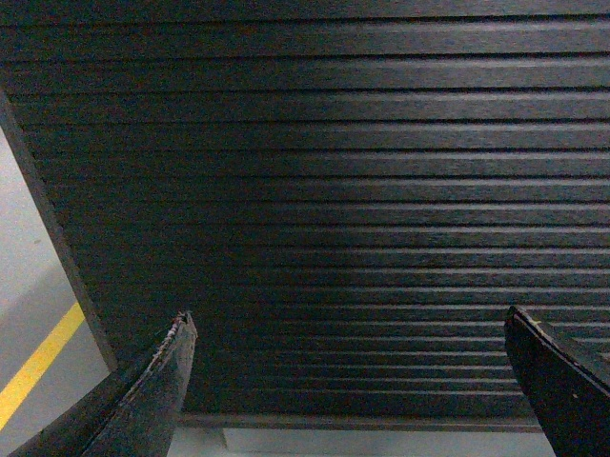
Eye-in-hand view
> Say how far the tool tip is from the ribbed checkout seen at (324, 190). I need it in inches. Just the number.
9.3
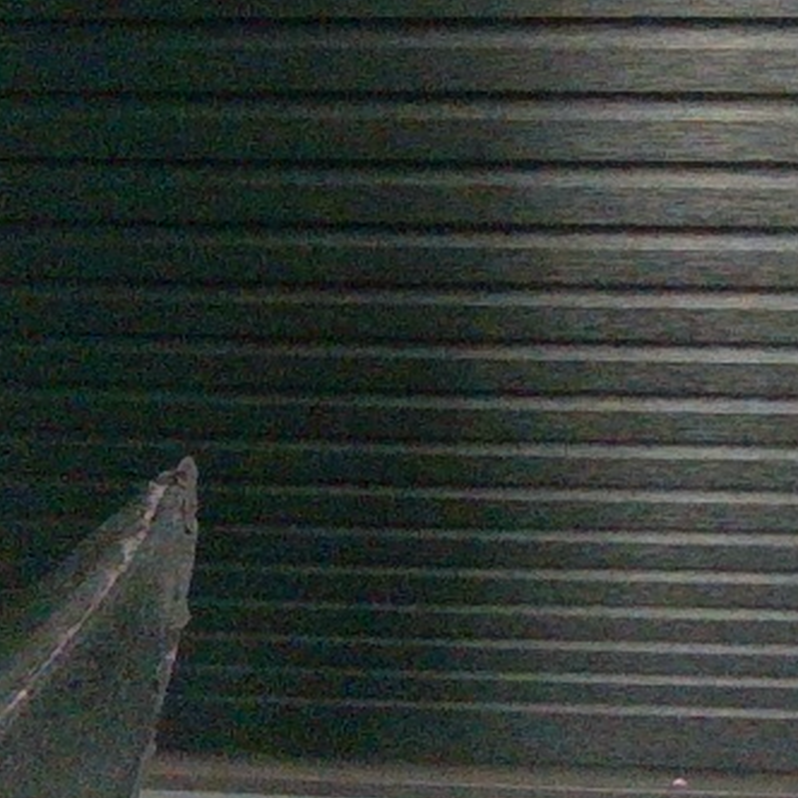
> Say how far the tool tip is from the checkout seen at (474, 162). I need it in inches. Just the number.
8.1
